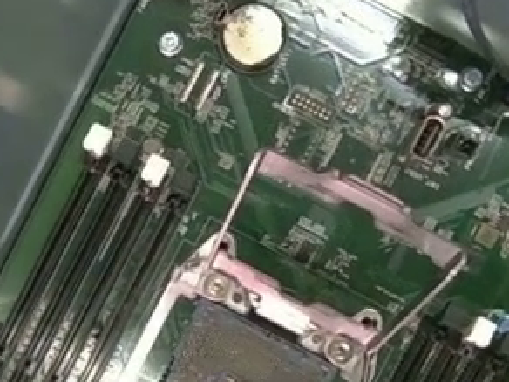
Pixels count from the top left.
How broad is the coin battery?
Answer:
2.1 cm
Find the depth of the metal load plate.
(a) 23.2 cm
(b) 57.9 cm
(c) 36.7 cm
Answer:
a
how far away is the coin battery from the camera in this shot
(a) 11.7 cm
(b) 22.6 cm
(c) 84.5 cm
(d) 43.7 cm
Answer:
b
